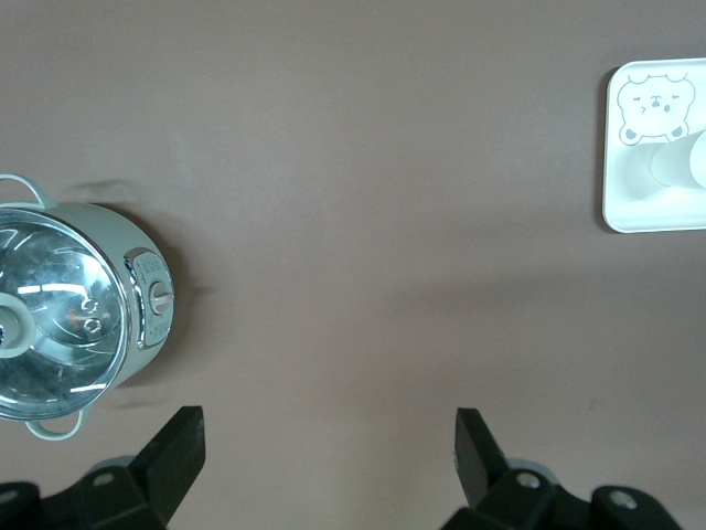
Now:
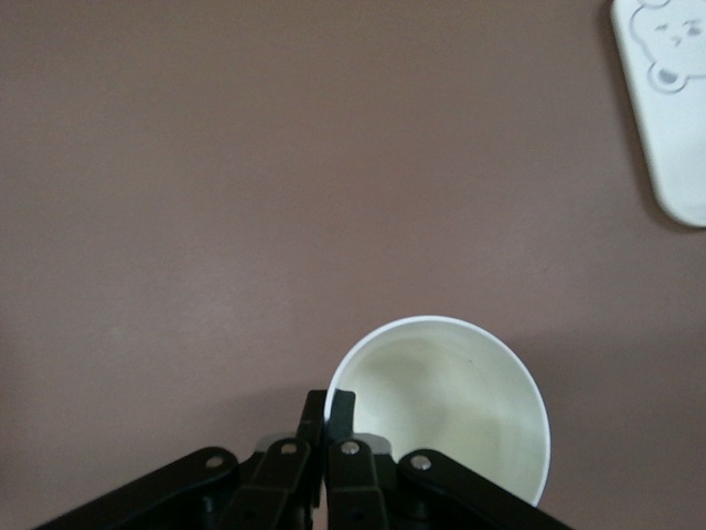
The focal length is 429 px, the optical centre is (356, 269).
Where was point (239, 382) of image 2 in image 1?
[354, 291]
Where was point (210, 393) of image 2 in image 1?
[337, 295]
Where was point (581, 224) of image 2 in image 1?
[556, 221]
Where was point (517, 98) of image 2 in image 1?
[537, 137]
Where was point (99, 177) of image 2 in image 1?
[272, 161]
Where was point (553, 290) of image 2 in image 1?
[531, 257]
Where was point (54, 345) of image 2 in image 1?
[249, 261]
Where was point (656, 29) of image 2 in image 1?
[633, 99]
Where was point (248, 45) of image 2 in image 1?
[370, 78]
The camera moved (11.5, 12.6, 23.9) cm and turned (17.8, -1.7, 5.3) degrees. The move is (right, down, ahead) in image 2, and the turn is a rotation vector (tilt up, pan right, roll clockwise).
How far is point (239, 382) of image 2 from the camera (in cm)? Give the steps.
In image 1: (354, 291)
Lens distortion: small
With the camera's turn undone = (354, 291) rotated by (-17.8, 1.7, -5.3) degrees = (376, 431)
Shift in x = 376 - 239 = 137 px
Pixels from centre = 376 - 356 = 20 px
Depth = (focal length × move right - pixels from centre × move ahead) / shift = (429 × 11.5 - 20 × 23.9) / 137 = (4933.5 - 478) / 137 = 4455.5 / 137 = 32.5 cm
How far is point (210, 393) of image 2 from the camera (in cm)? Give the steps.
In image 1: (337, 295)
Lens distortion: small
With the camera's turn undone = (337, 295) rotated by (-17.8, 1.7, -5.3) degrees = (358, 437)
Shift in x = 358 - 210 = 148 px
Pixels from centre = 358 - 356 = 2 px
Depth = (focal length × move right - pixels from centre × move ahead) / shift = (429 × 11.5 - 2 × 23.9) / 148 = (4933.5 - 47.8) / 148 = 4885.7 / 148 = 33.0 cm
